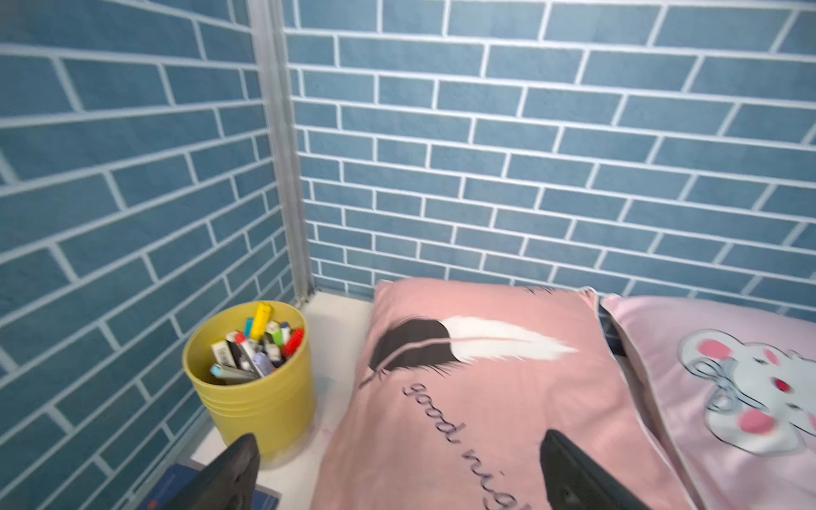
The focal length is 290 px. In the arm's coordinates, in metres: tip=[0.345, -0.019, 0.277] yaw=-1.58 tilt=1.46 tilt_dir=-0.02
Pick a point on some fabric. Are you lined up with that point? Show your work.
Fabric: pixel (485, 365)
Spot straight below the gripper: below the image
Gap right in the image ≈ 0.112 m
Gap up in the image ≈ 0.167 m
Image right, in the arm's axes = (cos(yaw), sin(yaw)) = (cos(-1.58), sin(-1.58)) = (-0.009, -1.000)
Image up, in the arm's axes = (-sin(yaw), cos(yaw)) = (1.000, -0.009)
Move = gap right * image right + gap up * image up = 0.112 * (-0.009, -1.000) + 0.167 * (1.000, -0.009) = (0.166, -0.114) m
New position = tip + move = (0.345, -0.019) + (0.166, -0.114) = (0.511, -0.133) m
Distance to move = sqrt(0.166^2 + (-0.114)^2) = 0.201 m
Lined up (within 0.02 m)? 0.201 >= 0.02, so no
